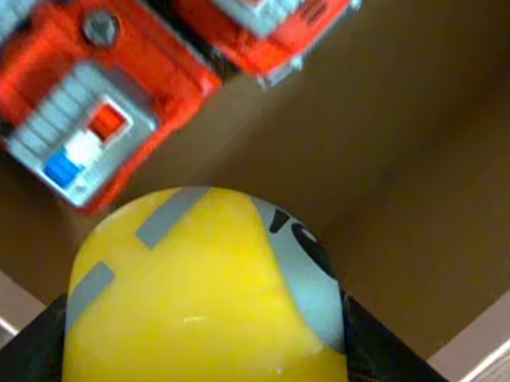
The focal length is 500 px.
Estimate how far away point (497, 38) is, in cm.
20.2
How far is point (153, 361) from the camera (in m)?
0.071
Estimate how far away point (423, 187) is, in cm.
19.3
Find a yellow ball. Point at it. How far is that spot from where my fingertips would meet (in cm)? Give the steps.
Where the fingertips would meet: pixel (205, 318), depth ~ 9.5 cm
Yellow ball: pixel (204, 317), depth ~ 7.3 cm
Ahead = object depth - fingertip depth = 7.3 - 9.5 = -2.2 cm
Right of the fingertips ~ 0.0 cm
Down from the fingertips ~ -0.8 cm
Straight-line distance = sqrt(ahead**2 + right**2 + down**2) = sqrt((-2.2)**2 + 0.0**2 + (-0.8)**2) = 2.3 cm
